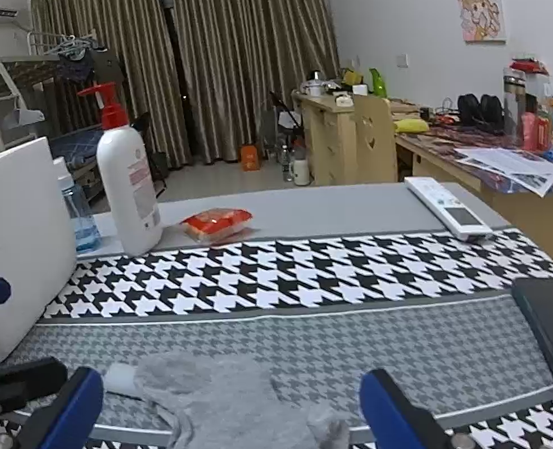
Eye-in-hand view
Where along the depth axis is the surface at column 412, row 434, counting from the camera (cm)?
7.2 cm

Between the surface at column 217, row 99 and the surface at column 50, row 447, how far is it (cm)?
365.8 cm

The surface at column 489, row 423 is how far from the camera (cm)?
14.7 cm

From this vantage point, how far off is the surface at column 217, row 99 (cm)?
340.9 cm

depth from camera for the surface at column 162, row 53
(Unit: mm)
3211 mm

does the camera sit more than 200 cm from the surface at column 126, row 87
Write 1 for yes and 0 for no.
1

